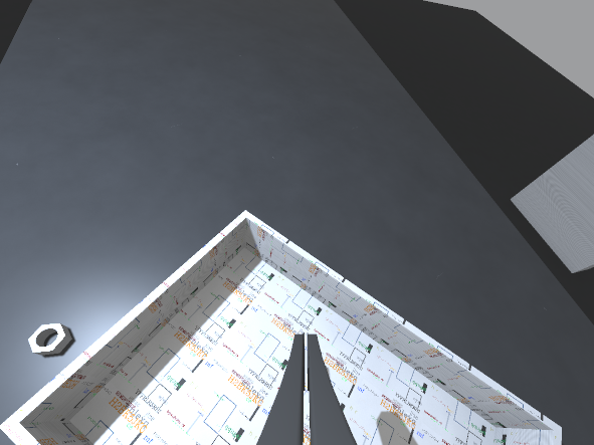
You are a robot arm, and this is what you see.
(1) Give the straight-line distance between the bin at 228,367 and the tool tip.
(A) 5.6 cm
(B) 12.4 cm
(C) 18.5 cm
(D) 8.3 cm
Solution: B
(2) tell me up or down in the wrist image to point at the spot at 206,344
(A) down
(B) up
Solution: A
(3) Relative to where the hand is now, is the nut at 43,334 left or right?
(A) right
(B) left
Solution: B
